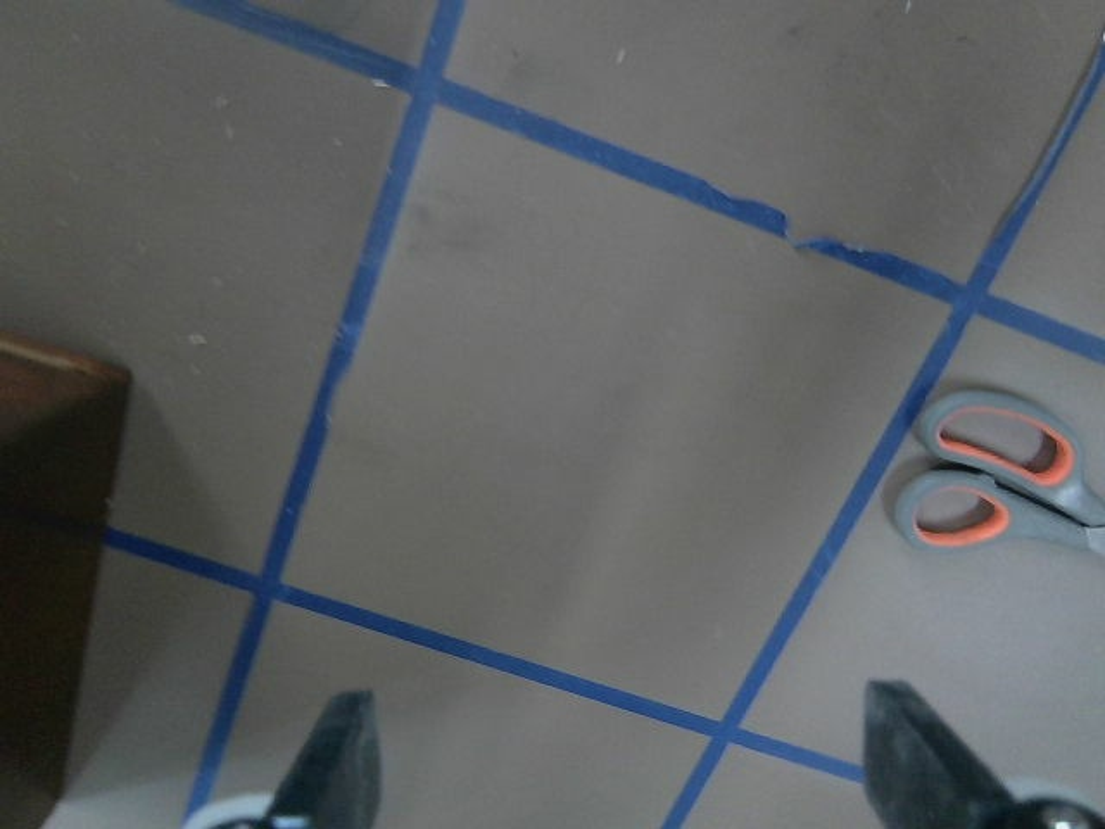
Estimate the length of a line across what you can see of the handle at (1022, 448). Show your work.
Physical size: about 3.7 cm
Edge pixels: (1005, 485), (1041, 408)
Apparent size = sqrt((1041 - 1005)^2 + (485 - 408)^2) = 85 px
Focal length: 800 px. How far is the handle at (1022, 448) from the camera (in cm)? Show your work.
Depth = focal length * physical size / apparent size = 800 * 3.7 / 85 = 34.8 cm
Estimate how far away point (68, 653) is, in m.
0.374
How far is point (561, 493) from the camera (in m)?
0.365
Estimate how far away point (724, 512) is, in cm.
36.8
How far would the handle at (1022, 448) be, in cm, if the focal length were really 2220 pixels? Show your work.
Depth = focal length * physical size / apparent size = 2220 * 3.7 / 85 = 96.6 cm
